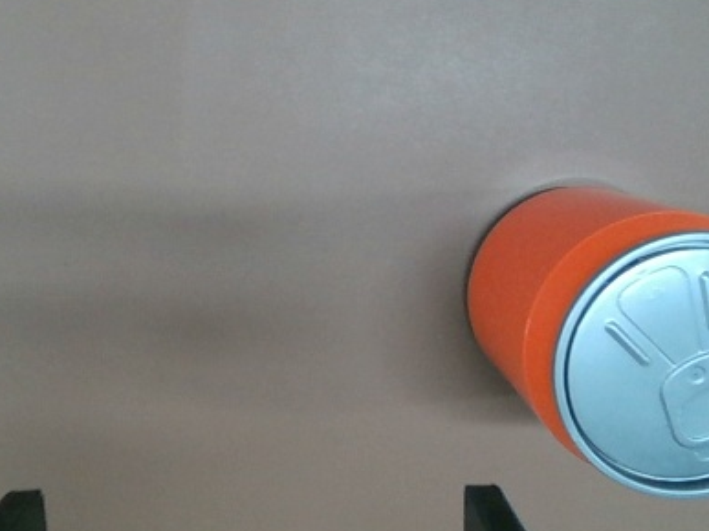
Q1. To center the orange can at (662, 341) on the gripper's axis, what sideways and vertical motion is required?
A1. 228 mm to the right / 32 mm down

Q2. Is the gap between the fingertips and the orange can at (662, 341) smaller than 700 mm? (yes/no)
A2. Yes

